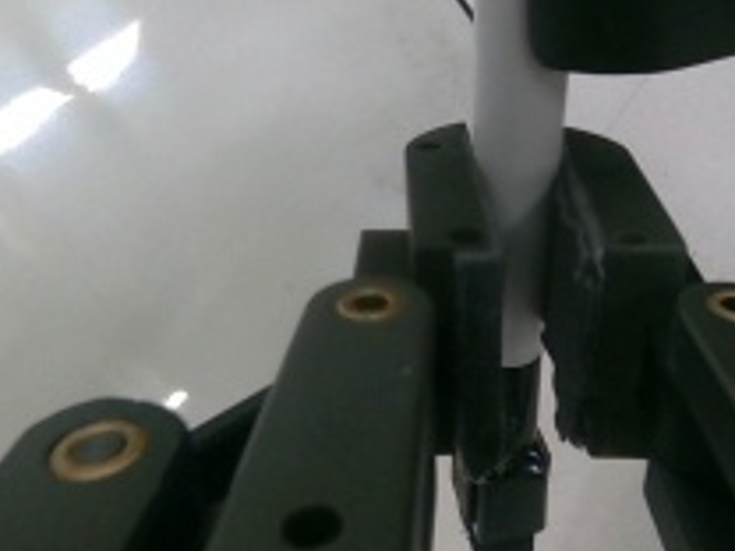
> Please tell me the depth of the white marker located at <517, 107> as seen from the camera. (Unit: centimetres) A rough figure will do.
Somewhere near 9 centimetres.
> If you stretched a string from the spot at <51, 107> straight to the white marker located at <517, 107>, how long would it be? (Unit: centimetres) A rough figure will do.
roughly 13 centimetres
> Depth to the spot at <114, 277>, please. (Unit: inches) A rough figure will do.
7 inches or so.
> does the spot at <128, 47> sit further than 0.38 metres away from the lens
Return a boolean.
False
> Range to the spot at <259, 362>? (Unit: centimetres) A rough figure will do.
20 centimetres, roughly.
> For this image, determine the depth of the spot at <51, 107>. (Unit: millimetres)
The camera is 184 millimetres from the spot at <51, 107>.
